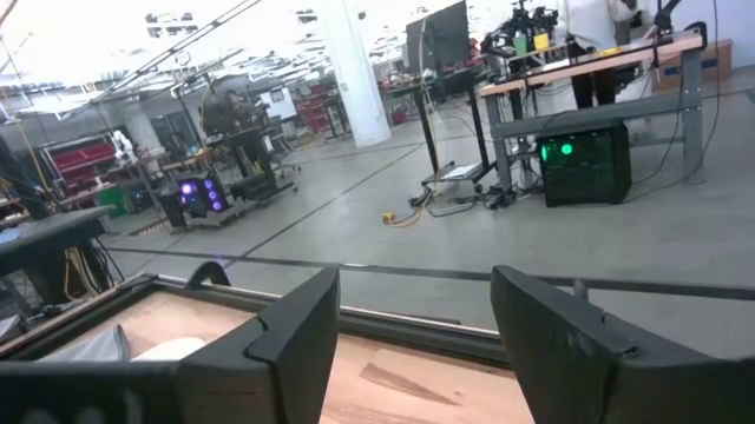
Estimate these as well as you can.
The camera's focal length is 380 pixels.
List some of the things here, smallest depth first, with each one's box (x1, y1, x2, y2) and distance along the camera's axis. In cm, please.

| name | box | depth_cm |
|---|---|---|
| gray cloth | [39, 325, 131, 362] | 52.8 |
| black computer tower | [537, 119, 631, 207] | 244.3 |
| black monitor | [406, 1, 470, 74] | 278.5 |
| black computer tower | [177, 173, 230, 218] | 421.2 |
| whiteboard | [260, 87, 297, 120] | 541.3 |

